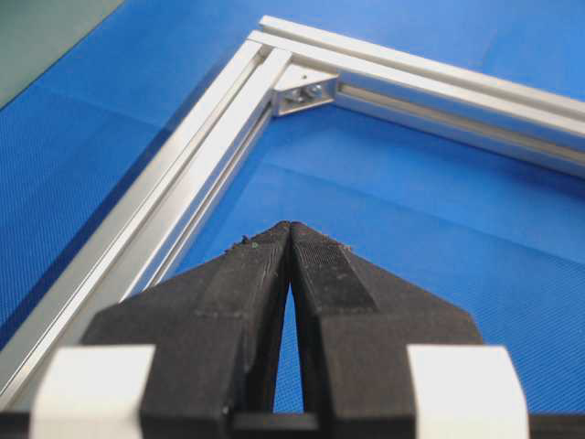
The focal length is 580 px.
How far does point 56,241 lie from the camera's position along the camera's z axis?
27.2cm

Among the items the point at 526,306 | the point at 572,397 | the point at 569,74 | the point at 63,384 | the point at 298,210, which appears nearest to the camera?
the point at 63,384

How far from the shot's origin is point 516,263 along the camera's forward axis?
0.925 feet

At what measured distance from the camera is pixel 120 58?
0.365 meters

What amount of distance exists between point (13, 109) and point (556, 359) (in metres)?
0.308

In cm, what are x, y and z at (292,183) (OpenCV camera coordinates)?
(0.6, -1.7, 30.6)

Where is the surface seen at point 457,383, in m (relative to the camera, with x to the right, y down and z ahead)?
(0.019, 0.019, 0.064)

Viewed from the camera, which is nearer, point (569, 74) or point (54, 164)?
point (54, 164)

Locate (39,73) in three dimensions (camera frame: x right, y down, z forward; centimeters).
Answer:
(-14.7, -8.6, 35.1)

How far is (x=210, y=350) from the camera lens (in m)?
0.069

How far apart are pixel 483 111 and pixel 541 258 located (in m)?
0.086

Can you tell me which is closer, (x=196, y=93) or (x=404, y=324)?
(x=404, y=324)

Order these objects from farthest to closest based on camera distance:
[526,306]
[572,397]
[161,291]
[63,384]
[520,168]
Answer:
[520,168]
[526,306]
[572,397]
[161,291]
[63,384]

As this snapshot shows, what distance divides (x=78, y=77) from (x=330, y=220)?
0.180 metres

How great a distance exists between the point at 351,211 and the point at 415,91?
0.083m

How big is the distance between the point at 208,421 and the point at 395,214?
0.247m

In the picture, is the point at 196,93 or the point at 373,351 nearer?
the point at 373,351

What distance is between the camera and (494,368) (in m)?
0.066

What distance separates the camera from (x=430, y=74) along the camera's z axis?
33.5 centimetres

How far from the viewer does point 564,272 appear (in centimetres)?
28.1

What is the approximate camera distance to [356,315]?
0.075 metres

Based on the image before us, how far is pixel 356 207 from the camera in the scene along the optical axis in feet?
0.979

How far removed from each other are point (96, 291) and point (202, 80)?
0.169 meters
